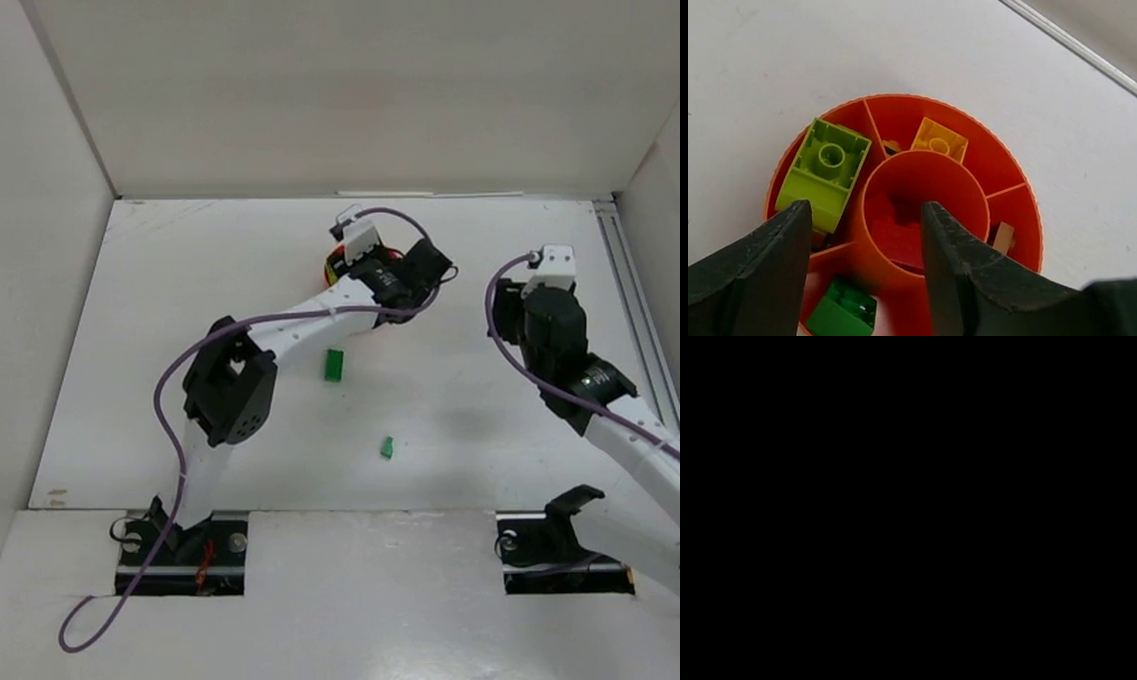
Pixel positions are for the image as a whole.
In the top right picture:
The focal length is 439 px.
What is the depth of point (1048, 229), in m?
0.35
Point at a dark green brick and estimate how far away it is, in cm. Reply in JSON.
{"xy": [844, 315], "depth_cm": 21.8}
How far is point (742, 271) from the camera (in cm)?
8.6
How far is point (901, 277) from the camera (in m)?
0.20
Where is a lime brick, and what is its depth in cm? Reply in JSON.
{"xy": [823, 173], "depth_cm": 21.5}
